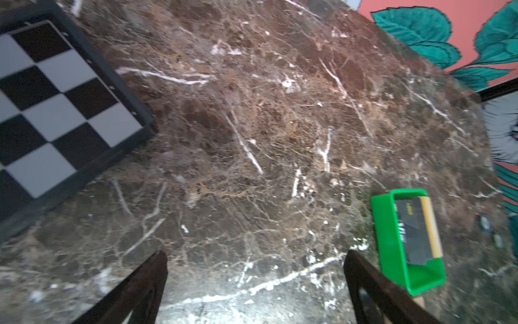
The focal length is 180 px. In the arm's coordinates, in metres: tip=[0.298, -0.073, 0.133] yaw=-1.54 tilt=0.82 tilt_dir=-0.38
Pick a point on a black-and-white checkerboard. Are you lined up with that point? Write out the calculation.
Black-and-white checkerboard: pixel (56, 112)
Where the gripper would land, going straight down: (208, 234)
Offset right in the picture ≈ -0.129 m
Offset up in the picture ≈ 0.092 m
Picture right, in the arm's axes = (cos(yaw), sin(yaw)) = (cos(-1.54), sin(-1.54)) = (0.031, -1.000)
Picture up, in the arm's axes = (-sin(yaw), cos(yaw)) = (1.000, 0.031)
Move = offset right * picture right + offset up * picture up = -0.129 * (0.031, -1.000) + 0.092 * (1.000, 0.031) = (0.088, 0.132) m
New position = tip + move = (0.298, -0.073) + (0.088, 0.132) = (0.386, 0.059) m
Distance to move = sqrt(0.088^2 + 0.132^2) = 0.159 m
Lined up (within 0.02 m)? 0.159 >= 0.02, so no
